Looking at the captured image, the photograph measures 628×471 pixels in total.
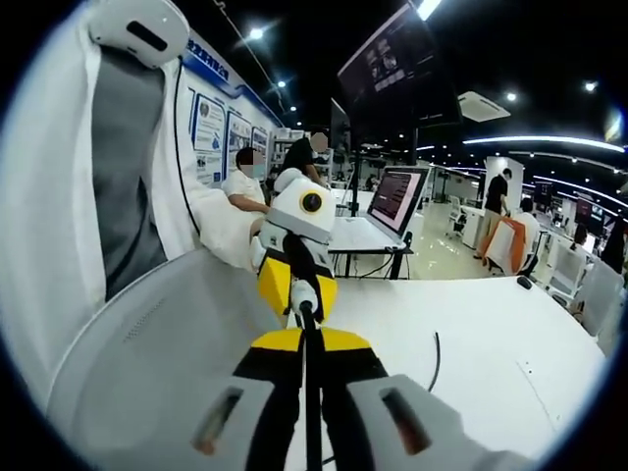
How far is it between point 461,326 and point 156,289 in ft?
2.15

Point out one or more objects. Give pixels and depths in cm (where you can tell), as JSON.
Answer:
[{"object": "gland", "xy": [302, 295], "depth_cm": 14.8}, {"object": "cable", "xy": [306, 325]}]

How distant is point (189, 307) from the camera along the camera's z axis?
23.2 centimetres

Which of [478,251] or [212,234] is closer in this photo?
[212,234]

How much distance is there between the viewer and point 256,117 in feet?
9.92

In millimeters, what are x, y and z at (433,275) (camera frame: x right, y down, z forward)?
(1438, 469, 2192)

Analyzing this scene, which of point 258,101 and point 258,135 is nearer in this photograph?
point 258,101

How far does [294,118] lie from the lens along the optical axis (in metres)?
4.22

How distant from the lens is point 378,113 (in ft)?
2.02

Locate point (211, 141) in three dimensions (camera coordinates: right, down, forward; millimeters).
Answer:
(-1137, -1045, 1907)

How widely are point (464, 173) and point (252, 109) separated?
4.87 meters

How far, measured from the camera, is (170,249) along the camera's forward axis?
0.24m

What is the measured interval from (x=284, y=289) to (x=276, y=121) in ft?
15.42

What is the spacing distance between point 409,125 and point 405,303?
1.714 feet

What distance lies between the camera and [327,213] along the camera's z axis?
0.24 m

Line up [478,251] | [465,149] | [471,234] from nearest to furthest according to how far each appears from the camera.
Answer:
[478,251] < [471,234] < [465,149]

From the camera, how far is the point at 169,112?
0.20 metres

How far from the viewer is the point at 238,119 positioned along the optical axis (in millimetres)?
2436
